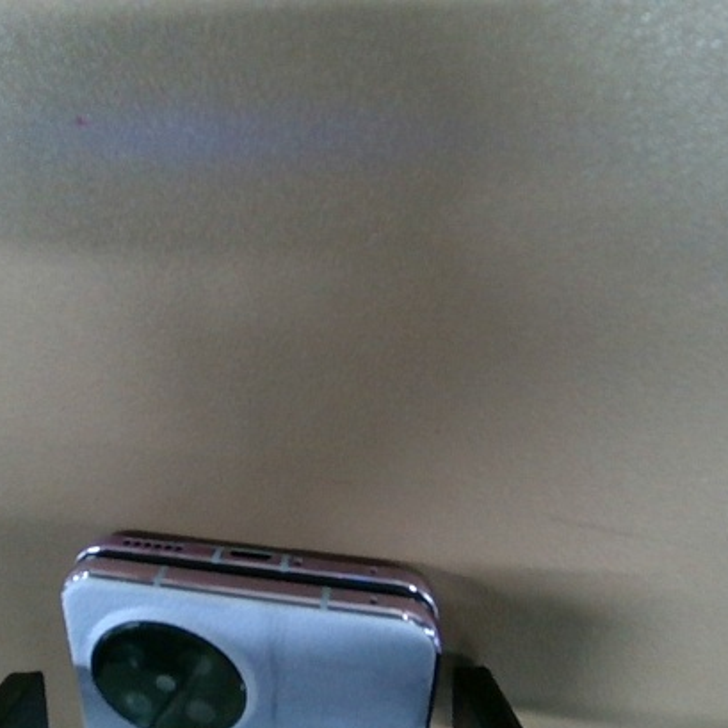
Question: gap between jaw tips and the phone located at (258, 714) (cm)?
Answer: Around 2.4 centimetres, I'd say.

